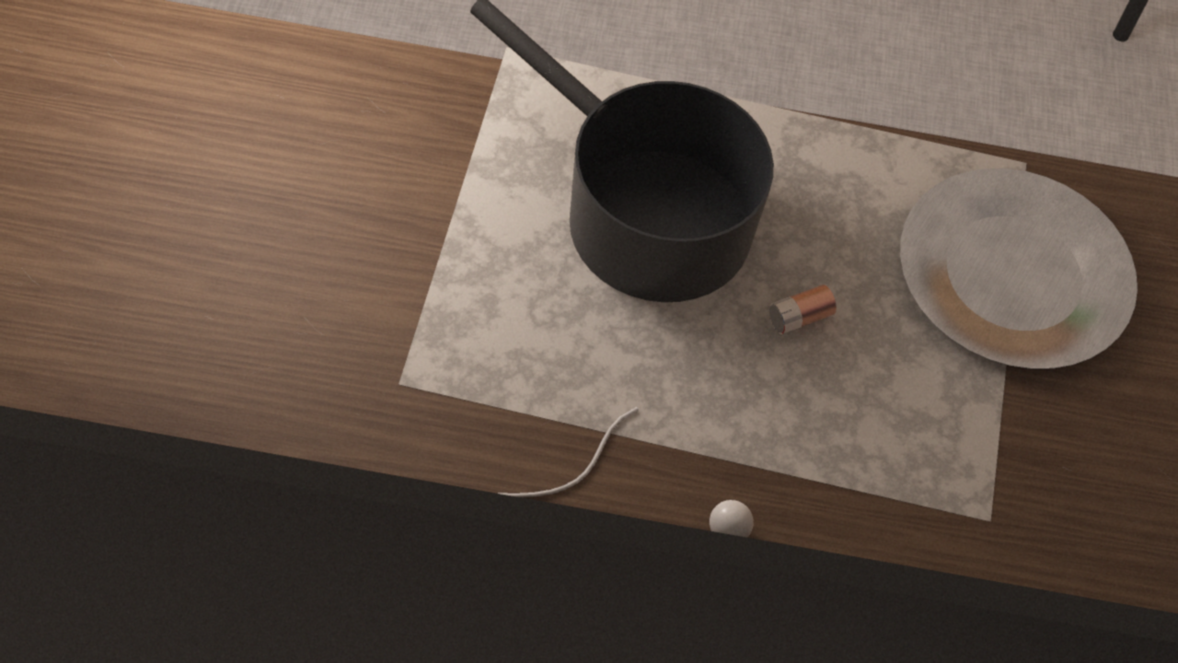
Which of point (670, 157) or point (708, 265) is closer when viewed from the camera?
point (708, 265)

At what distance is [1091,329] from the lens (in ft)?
5.861

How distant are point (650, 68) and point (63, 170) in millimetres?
1216

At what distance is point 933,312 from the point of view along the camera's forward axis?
1.775 meters

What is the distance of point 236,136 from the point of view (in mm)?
1839

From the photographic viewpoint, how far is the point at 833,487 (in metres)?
1.679

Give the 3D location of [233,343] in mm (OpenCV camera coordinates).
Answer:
(-351, 12, 1706)

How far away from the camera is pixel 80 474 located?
111.7 cm

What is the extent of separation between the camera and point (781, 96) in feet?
9.152

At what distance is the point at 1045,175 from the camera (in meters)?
1.905

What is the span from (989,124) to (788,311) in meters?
1.186

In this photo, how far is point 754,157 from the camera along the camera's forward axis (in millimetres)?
1786

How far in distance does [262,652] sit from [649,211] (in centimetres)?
69.1

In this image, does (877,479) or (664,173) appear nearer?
(877,479)

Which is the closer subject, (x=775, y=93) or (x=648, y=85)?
(x=648, y=85)

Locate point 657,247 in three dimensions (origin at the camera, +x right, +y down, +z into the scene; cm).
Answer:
(6.7, -8.2, 168.7)

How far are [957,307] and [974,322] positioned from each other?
0.079 feet
